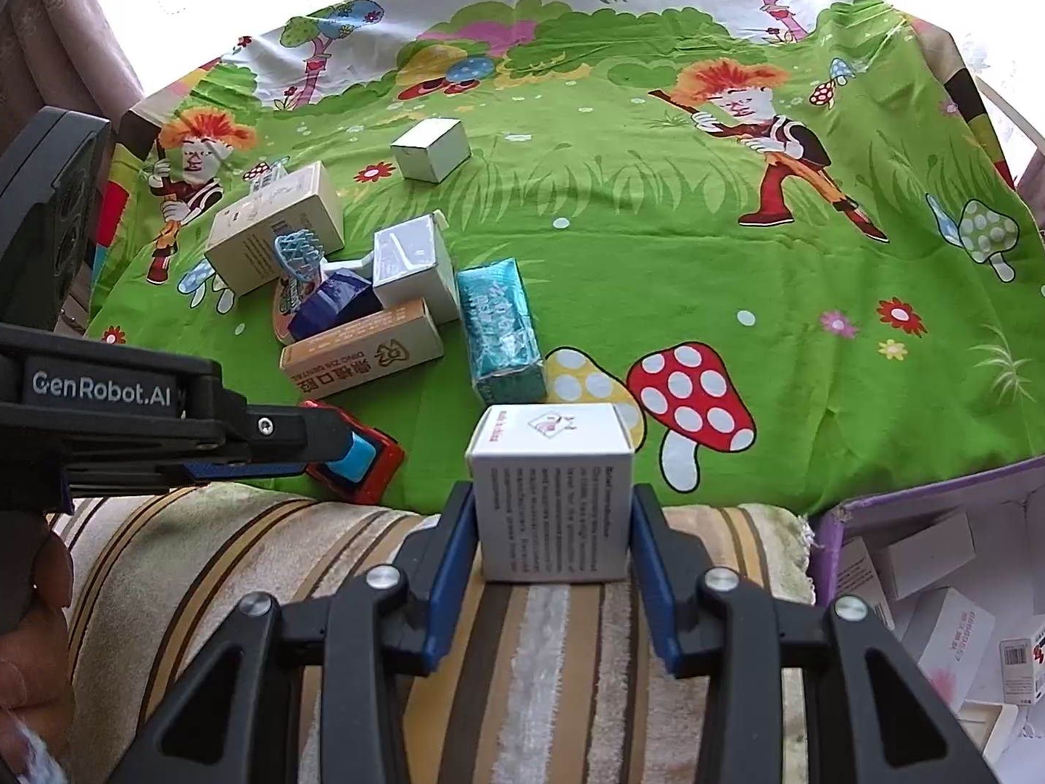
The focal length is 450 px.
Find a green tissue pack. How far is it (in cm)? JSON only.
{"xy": [505, 362], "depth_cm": 18.1}
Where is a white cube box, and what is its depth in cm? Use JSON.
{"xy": [433, 146], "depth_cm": 28.3}
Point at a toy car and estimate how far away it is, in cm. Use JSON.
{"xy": [360, 477], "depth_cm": 17.2}
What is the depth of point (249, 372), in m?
0.231
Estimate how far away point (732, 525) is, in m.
0.140
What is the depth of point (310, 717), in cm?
6.9
